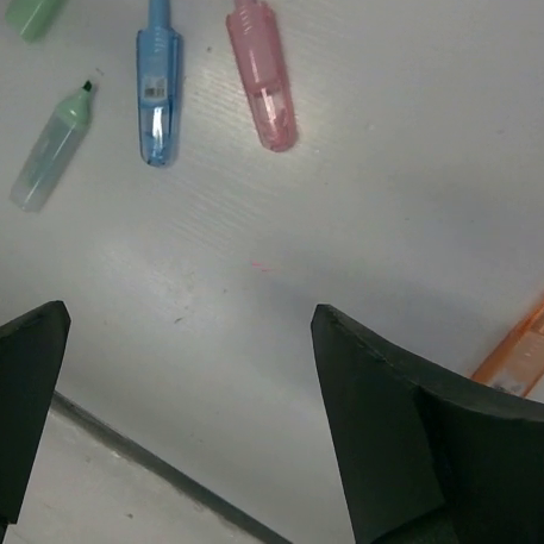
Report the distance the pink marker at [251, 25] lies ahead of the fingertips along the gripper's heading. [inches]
The approach-axis offset between the TCP and the pink marker at [251, 25] is 7.7 in.

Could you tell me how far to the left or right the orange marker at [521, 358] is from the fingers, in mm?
The TCP must translate sideways to align with the orange marker at [521, 358], by 182 mm right.

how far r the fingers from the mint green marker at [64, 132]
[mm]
The mint green marker at [64, 132] lies roughly 222 mm from the fingertips.

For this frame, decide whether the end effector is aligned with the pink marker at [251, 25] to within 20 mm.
No

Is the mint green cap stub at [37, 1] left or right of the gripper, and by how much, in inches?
The side offset from the fingertips to the mint green cap stub at [37, 1] works out to 4.2 in left.

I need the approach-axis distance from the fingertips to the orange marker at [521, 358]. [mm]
In the gripper's forward direction, the gap from the tips to the orange marker at [521, 358] measures 41 mm.

